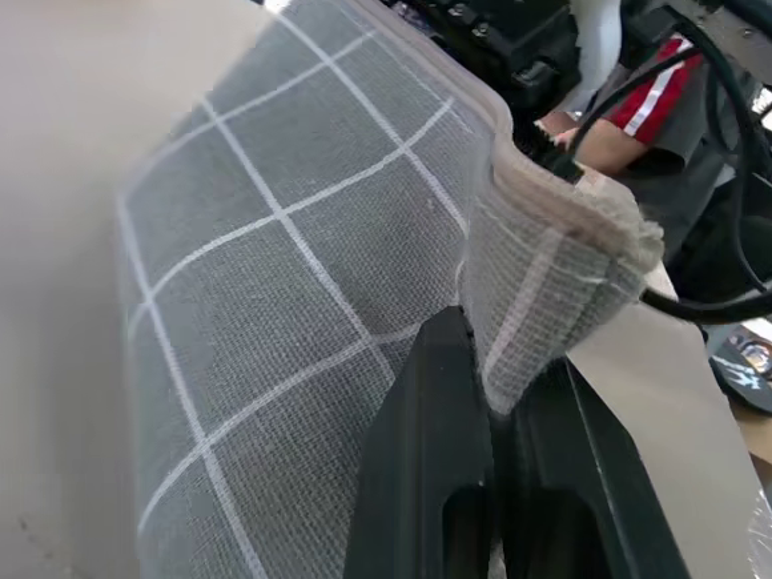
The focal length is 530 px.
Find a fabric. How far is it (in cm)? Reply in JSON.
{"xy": [338, 196], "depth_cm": 12.7}
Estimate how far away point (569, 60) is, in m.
0.162
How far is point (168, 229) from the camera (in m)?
0.145
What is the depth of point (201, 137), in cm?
16.2
